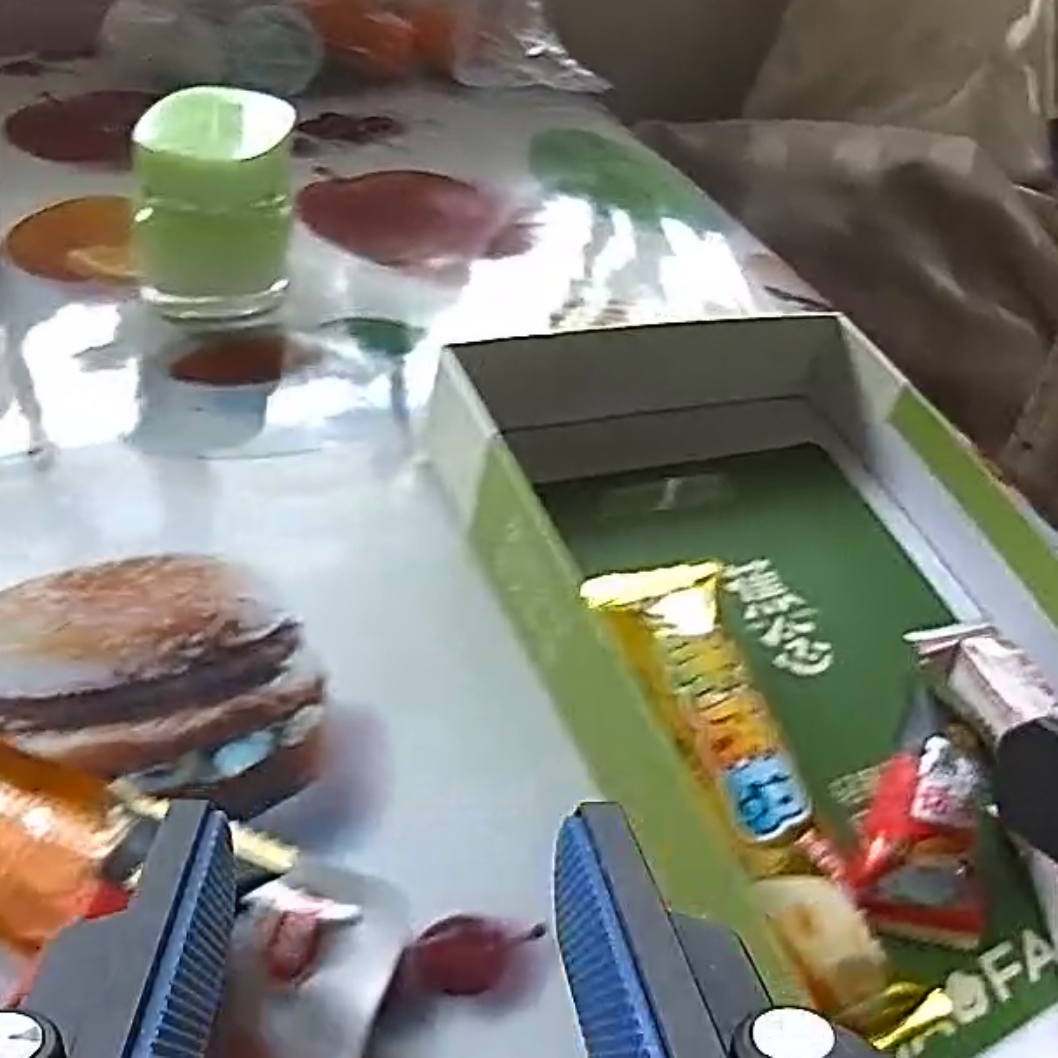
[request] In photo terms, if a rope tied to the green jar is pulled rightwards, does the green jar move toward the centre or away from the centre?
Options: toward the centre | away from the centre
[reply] toward the centre
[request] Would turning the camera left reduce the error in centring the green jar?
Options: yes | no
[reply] yes
